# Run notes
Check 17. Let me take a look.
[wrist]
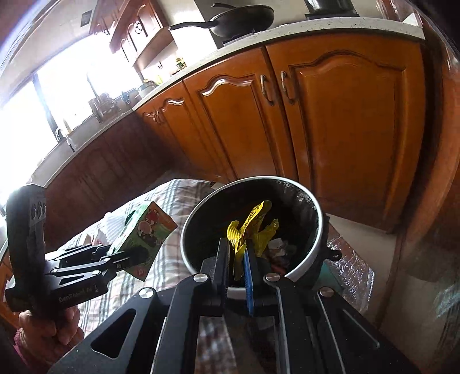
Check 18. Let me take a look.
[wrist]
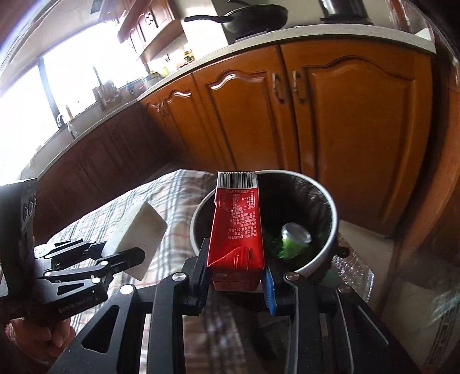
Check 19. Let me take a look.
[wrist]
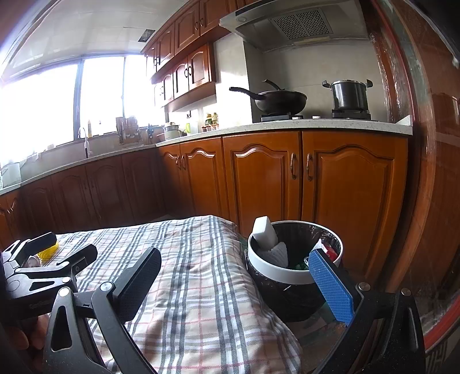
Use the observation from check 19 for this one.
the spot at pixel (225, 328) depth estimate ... 18.5 centimeters.
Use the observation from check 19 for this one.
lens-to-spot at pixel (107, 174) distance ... 125.5 centimeters.
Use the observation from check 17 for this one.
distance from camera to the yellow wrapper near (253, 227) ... 14.7 centimeters.
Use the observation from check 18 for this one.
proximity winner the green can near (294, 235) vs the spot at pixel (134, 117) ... The green can near (294, 235).
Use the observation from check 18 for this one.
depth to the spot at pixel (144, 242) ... 17.0 centimeters.
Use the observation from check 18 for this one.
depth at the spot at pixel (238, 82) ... 56.2 centimeters.
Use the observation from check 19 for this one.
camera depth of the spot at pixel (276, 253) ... 35.0 centimeters.
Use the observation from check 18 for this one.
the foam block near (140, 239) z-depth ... 16.6 centimeters.
